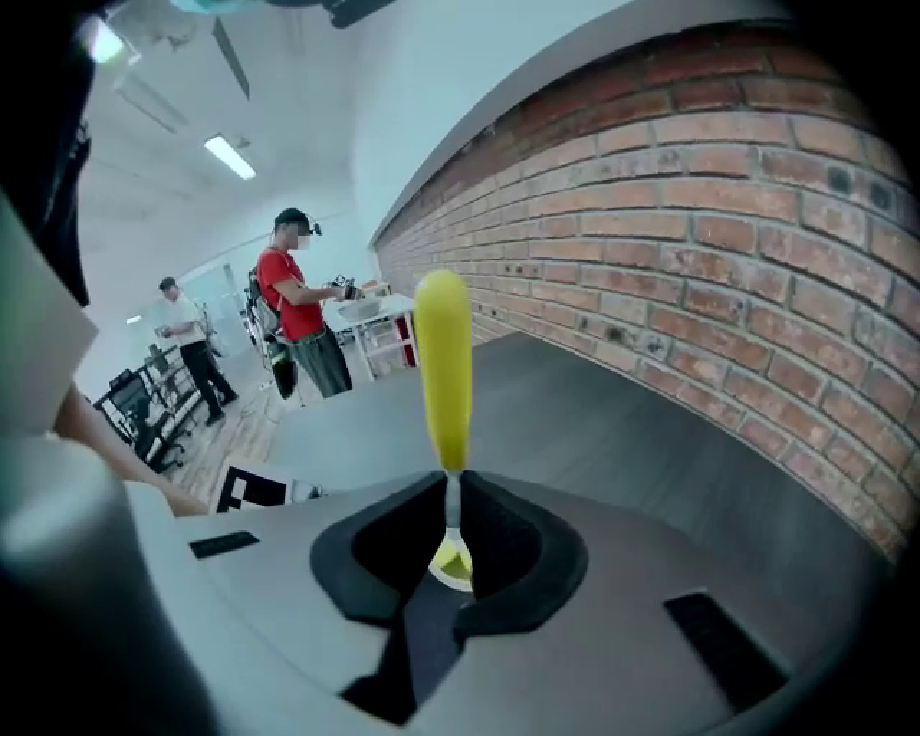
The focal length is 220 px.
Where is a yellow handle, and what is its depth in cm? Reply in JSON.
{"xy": [442, 305], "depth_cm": 6.8}
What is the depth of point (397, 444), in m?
0.376
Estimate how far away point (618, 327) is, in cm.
42.1
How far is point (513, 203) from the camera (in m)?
0.555
